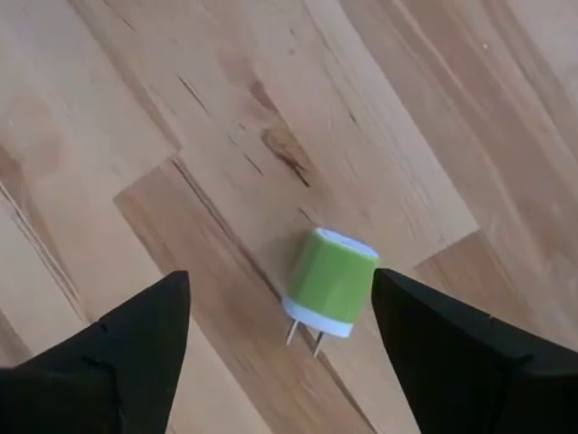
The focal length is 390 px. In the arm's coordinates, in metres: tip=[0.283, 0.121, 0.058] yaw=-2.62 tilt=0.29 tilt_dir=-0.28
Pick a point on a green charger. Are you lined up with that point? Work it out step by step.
Green charger: pixel (329, 291)
Where the gripper would land: (304, 248)
Offset right in the image ≈ 0.010 m
Offset up in the image ≈ -0.014 m
Image right, in the arm's axes = (cos(yaw), sin(yaw)) = (cos(-2.62), sin(-2.62)) = (-0.867, -0.498)
Image up, in the arm's axes = (-sin(yaw), cos(yaw)) = (0.498, -0.867)
Move = offset right × image right + offset up × image up = 0.010 × (-0.867, -0.498) + (-0.014) × (0.498, -0.867) = (-0.016, 0.007) m
Goal = tip + move = (0.283, 0.121) + (-0.016, 0.007) = (0.267, 0.128) m
Length of the move = √((-0.016)² + 0.007²) = 0.017 m
Lined up (within 0.02 m)? 0.017 < 0.02, so yes
